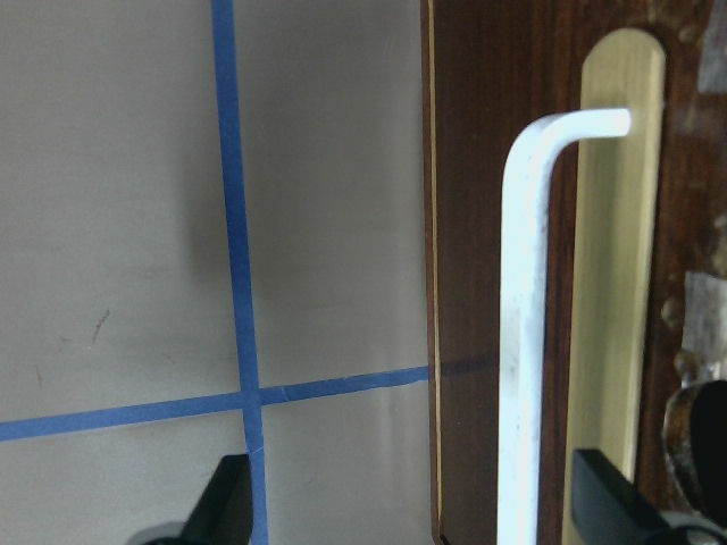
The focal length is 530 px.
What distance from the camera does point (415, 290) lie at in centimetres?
31.1

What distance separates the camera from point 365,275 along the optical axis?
300 millimetres

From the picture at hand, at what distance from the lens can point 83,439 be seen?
0.275 m

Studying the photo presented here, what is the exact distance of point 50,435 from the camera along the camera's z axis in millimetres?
270

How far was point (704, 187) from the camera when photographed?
12.5 centimetres

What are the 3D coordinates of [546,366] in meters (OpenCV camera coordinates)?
(0.065, 0.033, 0.190)

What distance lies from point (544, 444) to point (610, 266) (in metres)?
0.078

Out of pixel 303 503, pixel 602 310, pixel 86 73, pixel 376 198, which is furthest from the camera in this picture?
pixel 303 503

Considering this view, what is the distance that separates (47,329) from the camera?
26.0cm

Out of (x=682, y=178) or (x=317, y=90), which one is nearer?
(x=682, y=178)

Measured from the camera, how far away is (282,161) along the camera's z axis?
27.5 centimetres

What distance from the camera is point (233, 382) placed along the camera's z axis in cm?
29.1

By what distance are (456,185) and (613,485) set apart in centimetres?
16.5

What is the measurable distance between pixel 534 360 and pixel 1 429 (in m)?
0.262

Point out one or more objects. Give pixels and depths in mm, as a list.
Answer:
- white bar handle (524, 340): 149 mm

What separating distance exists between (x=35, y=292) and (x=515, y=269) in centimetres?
22.9

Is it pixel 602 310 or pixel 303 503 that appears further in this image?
pixel 303 503

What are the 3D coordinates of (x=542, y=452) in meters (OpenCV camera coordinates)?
(0.065, 0.066, 0.195)
